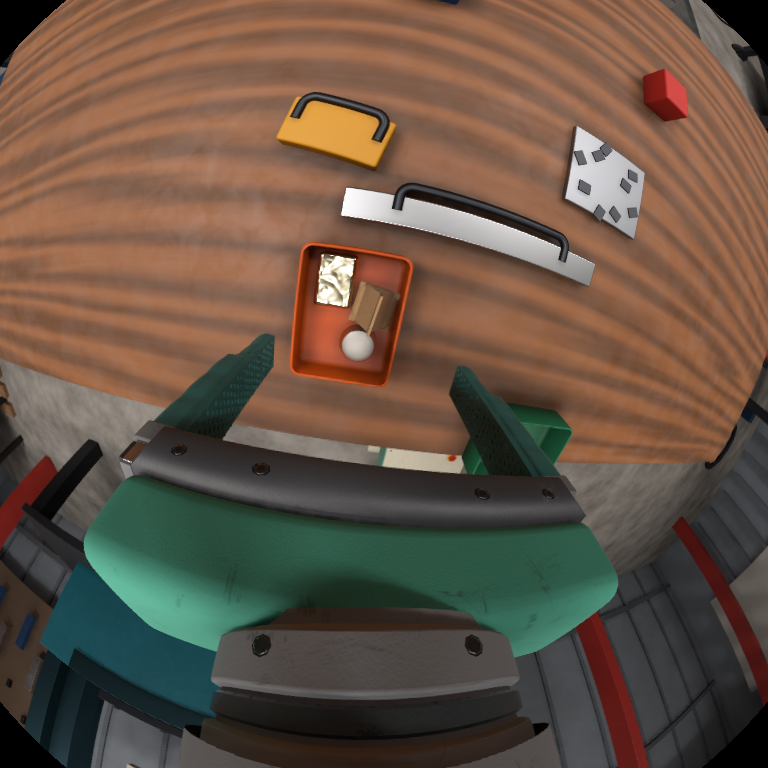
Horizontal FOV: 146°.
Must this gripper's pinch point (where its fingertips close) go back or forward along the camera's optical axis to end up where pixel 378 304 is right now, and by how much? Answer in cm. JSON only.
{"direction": "forward", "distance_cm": 3.7}

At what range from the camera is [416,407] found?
1.163 feet

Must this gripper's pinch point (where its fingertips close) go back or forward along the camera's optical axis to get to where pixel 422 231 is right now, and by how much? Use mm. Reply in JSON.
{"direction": "forward", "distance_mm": 45}

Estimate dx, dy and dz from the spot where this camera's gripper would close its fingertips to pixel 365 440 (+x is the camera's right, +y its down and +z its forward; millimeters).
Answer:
(-10, 84, 167)

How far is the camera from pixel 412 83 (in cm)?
18.8

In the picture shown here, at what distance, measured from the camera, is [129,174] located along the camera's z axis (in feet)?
0.654

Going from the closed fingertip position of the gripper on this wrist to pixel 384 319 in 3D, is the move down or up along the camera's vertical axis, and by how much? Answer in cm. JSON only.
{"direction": "up", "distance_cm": 5.0}

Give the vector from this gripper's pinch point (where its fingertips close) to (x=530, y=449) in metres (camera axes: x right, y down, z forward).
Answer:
(0.079, 0.042, -0.086)

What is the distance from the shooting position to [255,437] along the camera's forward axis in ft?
4.623

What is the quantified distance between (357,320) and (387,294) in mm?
41

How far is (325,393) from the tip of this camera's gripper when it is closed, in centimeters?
14.7

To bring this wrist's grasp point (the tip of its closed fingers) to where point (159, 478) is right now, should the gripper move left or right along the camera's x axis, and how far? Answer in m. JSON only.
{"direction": "left", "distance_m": 0.041}

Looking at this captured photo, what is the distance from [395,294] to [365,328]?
46 millimetres

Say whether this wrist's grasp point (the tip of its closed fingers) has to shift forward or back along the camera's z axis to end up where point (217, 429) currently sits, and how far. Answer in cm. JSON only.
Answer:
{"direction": "back", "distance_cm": 9.1}

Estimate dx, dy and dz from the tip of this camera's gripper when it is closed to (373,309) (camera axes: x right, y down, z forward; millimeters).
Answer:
(4, -53, 54)

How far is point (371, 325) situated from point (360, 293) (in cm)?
4.6

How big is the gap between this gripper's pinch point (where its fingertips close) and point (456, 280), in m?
0.150

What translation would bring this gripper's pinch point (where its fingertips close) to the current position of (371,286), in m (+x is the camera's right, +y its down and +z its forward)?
(0.001, -0.080, 0.068)

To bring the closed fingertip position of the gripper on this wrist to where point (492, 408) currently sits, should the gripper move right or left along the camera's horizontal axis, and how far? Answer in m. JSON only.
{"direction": "right", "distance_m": 0.072}

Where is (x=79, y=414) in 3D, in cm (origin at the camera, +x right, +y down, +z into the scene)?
(-213.4, 21.4, 132.2)
